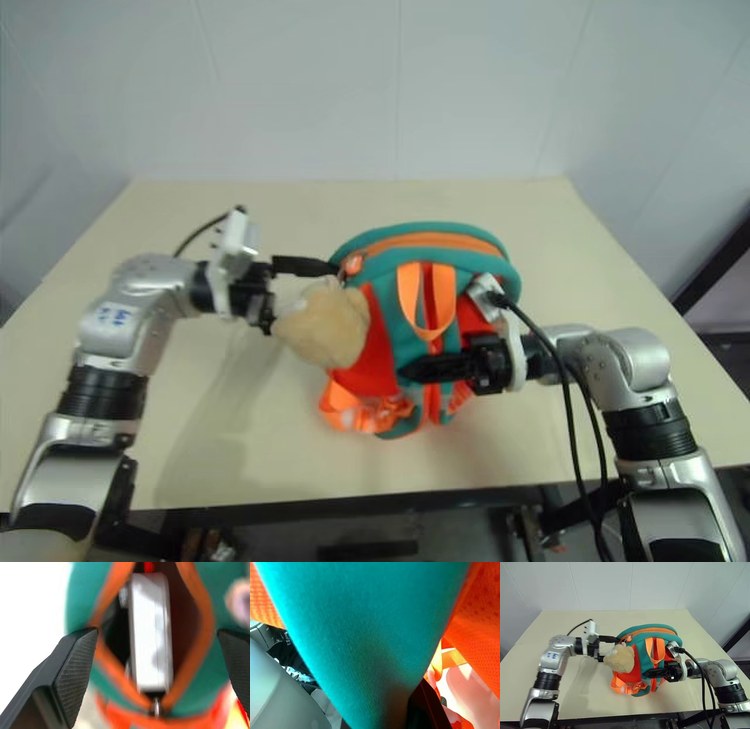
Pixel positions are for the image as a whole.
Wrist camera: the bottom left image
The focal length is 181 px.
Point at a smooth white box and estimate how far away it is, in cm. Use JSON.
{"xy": [150, 636], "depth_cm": 11.0}
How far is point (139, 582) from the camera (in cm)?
10.2
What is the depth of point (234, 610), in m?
0.082
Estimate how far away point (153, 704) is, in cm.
12.0
